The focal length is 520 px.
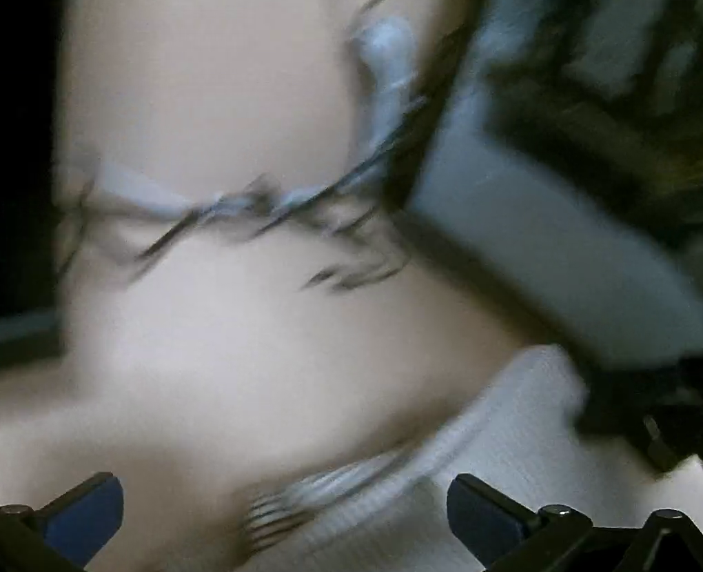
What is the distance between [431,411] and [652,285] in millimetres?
198

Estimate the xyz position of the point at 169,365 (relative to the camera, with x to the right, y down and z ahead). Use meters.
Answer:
(-0.098, 0.042, 0.269)

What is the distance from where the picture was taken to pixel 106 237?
0.34 metres

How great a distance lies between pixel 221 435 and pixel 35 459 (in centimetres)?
9.2

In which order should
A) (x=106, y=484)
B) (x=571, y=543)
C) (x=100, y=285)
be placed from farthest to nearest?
(x=100, y=285)
(x=106, y=484)
(x=571, y=543)

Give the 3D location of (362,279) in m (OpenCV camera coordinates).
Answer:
(0.009, -0.006, 0.416)

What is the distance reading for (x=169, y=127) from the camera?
35.2cm

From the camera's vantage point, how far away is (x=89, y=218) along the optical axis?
326 mm

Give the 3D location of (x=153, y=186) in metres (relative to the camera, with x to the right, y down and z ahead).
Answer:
(-0.146, -0.078, 0.367)

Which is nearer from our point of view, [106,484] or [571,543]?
[571,543]

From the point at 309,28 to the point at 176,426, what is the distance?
322 mm

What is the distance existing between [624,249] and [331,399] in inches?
9.88

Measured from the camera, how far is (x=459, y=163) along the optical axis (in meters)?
0.44

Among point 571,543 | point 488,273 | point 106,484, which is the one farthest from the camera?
point 488,273

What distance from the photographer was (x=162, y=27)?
1.002 feet

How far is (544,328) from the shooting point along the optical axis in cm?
40.4

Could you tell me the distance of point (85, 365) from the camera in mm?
246

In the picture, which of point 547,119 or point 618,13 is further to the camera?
point 547,119

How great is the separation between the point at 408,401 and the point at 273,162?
0.24 m

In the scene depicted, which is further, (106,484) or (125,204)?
(125,204)

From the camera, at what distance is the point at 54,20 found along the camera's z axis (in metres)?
0.10

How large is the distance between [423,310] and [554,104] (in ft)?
0.69

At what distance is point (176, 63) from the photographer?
328 mm
